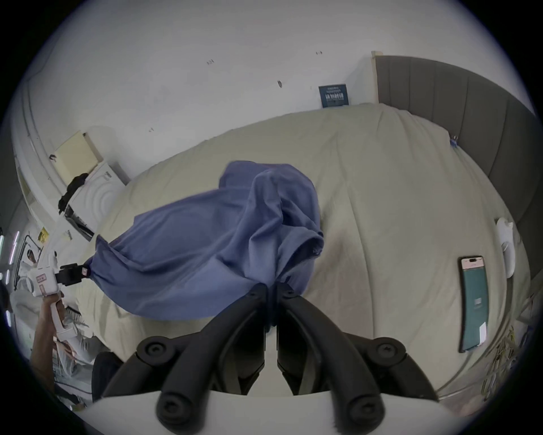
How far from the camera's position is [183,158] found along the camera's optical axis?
80.6 centimetres

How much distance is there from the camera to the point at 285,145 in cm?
49.9

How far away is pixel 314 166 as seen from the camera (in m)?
0.378

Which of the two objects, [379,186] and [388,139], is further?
[388,139]

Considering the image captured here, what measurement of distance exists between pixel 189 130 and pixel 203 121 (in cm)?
13.1

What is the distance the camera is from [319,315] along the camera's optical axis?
2.67 inches

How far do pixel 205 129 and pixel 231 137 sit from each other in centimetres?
35.9

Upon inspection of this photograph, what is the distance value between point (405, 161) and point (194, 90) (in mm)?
1145

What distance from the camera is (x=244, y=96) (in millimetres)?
796

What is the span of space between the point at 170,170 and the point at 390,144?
986mm

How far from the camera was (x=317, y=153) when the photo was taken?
0.409 m

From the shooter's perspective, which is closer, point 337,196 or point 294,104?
point 337,196

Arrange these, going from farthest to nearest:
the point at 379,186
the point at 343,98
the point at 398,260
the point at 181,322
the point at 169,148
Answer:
the point at 169,148 → the point at 343,98 → the point at 379,186 → the point at 181,322 → the point at 398,260

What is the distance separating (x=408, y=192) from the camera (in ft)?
0.814

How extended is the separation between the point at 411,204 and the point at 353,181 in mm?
133

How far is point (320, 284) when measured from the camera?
21.2cm

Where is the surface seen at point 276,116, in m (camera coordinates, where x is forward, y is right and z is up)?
(0.896, 0.033, 0.648)

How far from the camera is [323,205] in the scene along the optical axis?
295 mm

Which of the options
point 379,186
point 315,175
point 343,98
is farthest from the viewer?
point 343,98

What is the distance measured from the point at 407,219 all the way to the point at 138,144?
168.5 cm

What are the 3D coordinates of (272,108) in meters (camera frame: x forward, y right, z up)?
(0.855, 0.007, 0.685)

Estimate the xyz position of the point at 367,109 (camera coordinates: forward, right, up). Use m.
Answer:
(0.575, 0.471, 0.531)
